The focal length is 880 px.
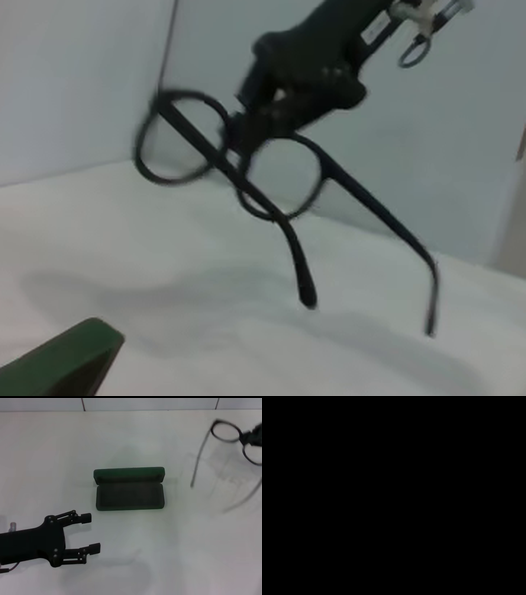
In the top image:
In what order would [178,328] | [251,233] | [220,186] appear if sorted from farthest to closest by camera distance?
[220,186], [251,233], [178,328]

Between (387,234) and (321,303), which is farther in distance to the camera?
(387,234)

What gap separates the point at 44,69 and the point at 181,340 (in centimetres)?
31.4

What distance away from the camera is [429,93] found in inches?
33.54

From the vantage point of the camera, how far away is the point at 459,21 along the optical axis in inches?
32.59

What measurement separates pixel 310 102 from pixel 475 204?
0.394 meters

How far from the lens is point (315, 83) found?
1.646 ft

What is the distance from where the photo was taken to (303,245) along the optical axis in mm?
798

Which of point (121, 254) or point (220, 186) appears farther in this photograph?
point (220, 186)

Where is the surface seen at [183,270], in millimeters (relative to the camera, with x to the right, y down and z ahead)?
(-60, 54, 673)

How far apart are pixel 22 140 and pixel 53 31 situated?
9.7 cm

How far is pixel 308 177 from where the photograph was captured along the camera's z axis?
0.913m

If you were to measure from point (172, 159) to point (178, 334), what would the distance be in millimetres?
430

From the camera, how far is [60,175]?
83.5cm

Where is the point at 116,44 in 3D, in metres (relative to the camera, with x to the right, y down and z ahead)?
(-0.141, -0.148, 0.850)

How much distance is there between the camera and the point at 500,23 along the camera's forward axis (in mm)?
816

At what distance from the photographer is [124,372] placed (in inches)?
19.60

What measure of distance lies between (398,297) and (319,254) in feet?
0.312

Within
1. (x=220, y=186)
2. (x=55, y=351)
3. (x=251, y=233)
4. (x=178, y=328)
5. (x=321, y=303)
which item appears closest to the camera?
(x=55, y=351)

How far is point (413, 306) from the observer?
0.706 metres

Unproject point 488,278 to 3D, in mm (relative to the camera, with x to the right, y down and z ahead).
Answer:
(211, 75, 826)

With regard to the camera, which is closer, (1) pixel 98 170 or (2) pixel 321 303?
(2) pixel 321 303

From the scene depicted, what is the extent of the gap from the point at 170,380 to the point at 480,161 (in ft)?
1.495
